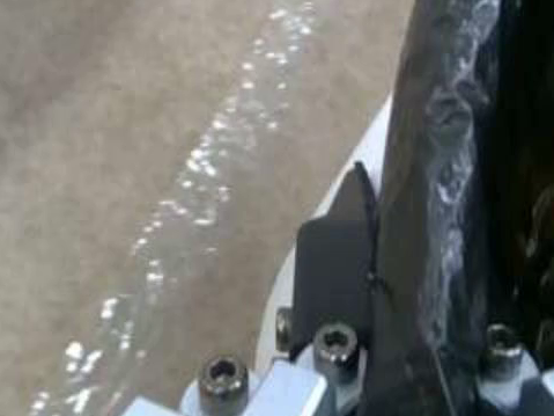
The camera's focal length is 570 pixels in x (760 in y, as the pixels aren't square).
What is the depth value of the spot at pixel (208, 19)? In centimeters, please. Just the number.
49.7

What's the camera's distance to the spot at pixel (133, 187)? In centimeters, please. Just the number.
43.5

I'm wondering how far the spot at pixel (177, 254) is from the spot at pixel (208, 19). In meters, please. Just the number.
0.166

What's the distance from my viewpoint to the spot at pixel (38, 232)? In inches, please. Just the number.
16.2

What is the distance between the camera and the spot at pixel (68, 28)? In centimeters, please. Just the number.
46.8

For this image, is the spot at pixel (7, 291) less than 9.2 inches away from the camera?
No.

